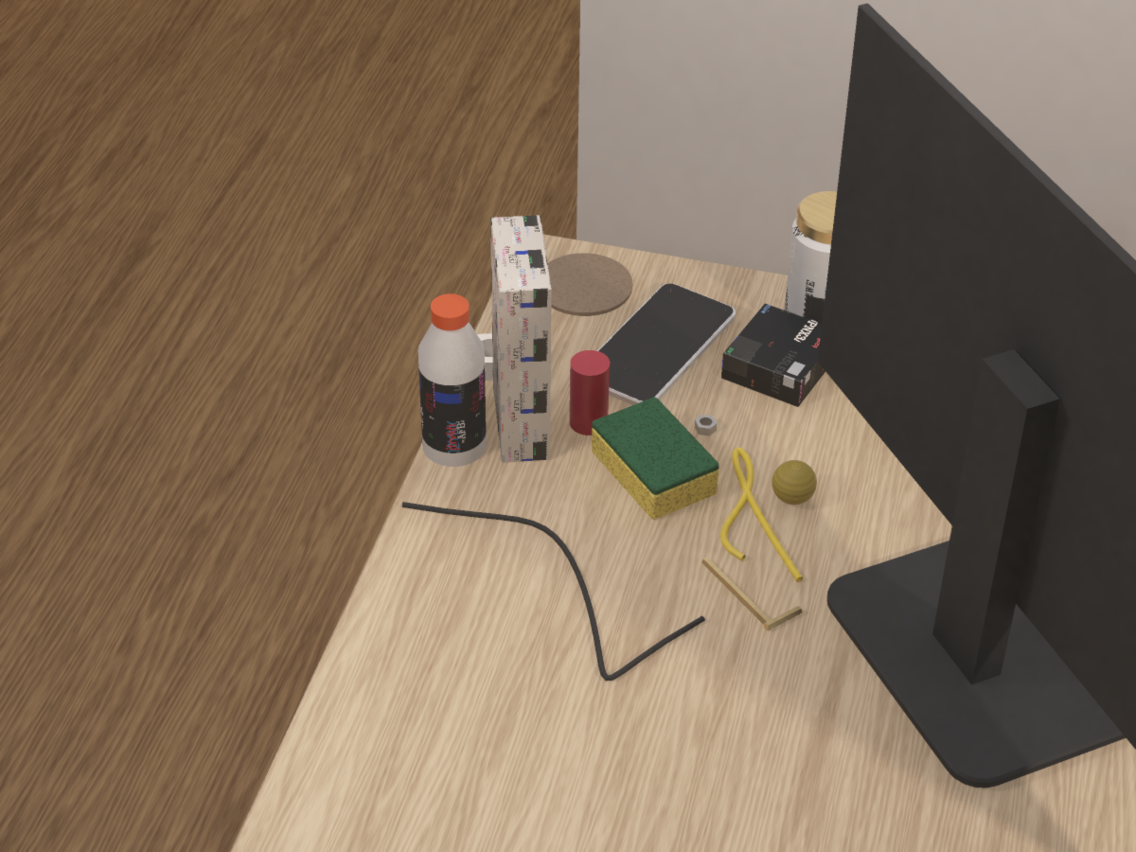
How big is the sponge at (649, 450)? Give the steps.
True size ≈ 10.1 cm
Endpoints: (615, 412), (694, 502)
Size in the image = √((694 − 615)² + (502 − 412)²) = 120 px
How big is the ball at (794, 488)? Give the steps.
True size ≈ 3.5 cm
Endpoints: (794, 460), (794, 504)
Size in the image = 504 − 460 = 44 px
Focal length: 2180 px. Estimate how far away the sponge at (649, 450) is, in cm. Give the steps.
Distance = focal length × true size ÷ size in the image = 2180 × 10.1 ÷ 120 = 183.5 cm
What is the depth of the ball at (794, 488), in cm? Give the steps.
Distance = focal length × true size ÷ size in the image = 2180 × 3.5 ÷ 44 = 173.4 cm
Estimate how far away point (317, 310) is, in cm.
338.8
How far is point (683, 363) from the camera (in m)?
1.870
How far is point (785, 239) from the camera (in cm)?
226.6
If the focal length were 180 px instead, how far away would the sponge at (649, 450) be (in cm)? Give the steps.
Distance = focal length × true size ÷ size in the image = 180 × 10.1 ÷ 120 = 15.2 cm
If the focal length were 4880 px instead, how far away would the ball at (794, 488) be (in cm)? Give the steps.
Distance = focal length × true size ÷ size in the image = 4880 × 3.5 ÷ 44 = 388.2 cm
